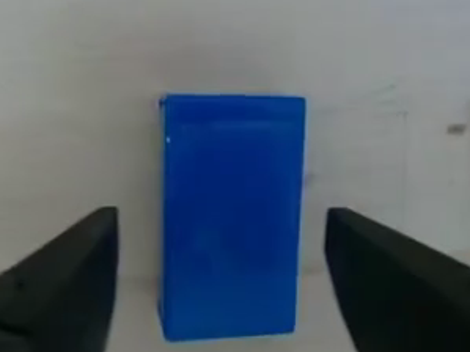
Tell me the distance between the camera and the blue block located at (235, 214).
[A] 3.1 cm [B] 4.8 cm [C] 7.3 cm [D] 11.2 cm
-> [D] 11.2 cm
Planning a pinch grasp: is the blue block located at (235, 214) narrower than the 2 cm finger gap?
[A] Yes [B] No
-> [B] No
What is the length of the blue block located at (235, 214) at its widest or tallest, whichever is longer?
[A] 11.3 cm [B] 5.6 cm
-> [B] 5.6 cm
